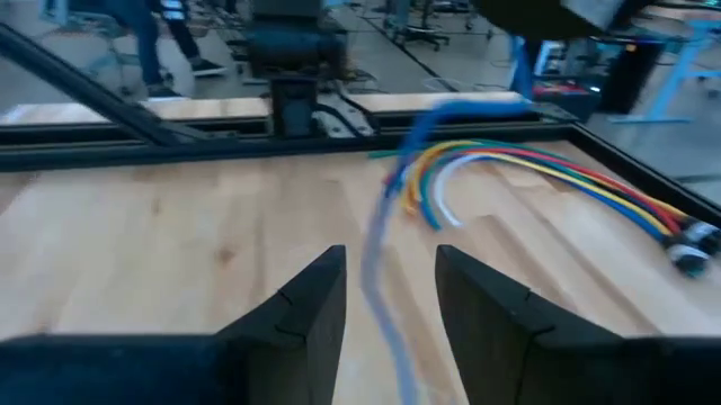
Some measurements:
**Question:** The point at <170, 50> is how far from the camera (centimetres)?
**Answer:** about 277.7 centimetres

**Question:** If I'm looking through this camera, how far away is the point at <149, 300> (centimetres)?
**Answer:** about 24.6 centimetres

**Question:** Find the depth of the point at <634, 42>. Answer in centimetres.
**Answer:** about 250.8 centimetres

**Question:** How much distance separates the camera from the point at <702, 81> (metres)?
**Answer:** about 3.478 metres

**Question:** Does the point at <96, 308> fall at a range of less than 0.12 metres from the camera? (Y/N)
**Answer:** N

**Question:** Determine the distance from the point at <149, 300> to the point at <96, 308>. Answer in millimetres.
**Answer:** about 33 millimetres

